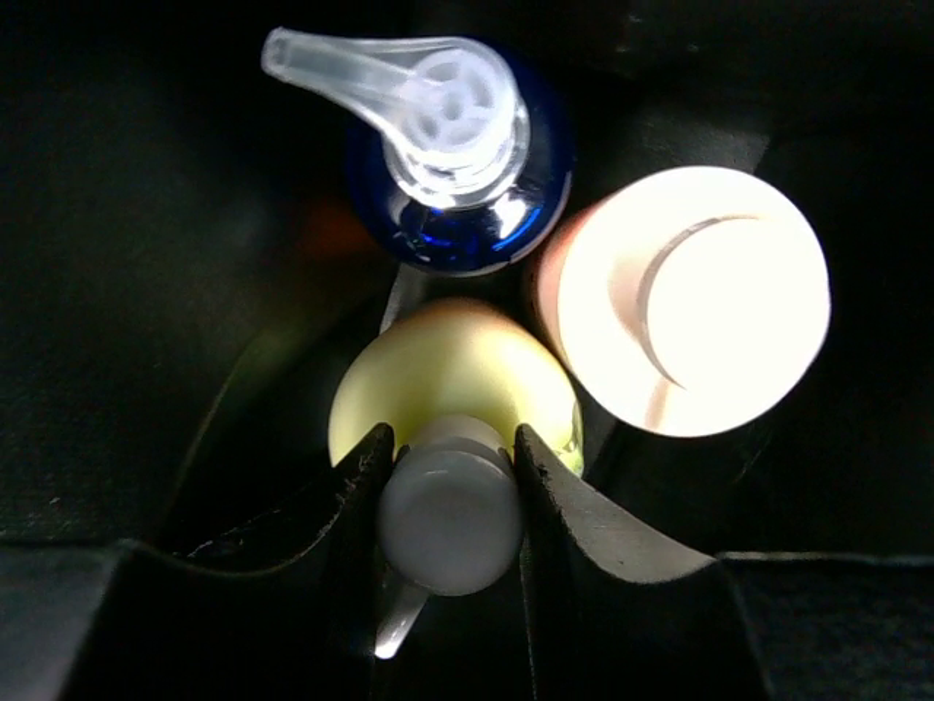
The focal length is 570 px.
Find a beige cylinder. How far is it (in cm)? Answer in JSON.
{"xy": [458, 358], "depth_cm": 15.6}
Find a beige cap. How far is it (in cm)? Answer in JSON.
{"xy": [695, 291], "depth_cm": 12.2}
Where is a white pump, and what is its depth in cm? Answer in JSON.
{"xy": [442, 101], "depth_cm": 9.1}
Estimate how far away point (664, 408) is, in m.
0.145
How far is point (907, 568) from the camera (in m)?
0.033
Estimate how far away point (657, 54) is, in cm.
16.2
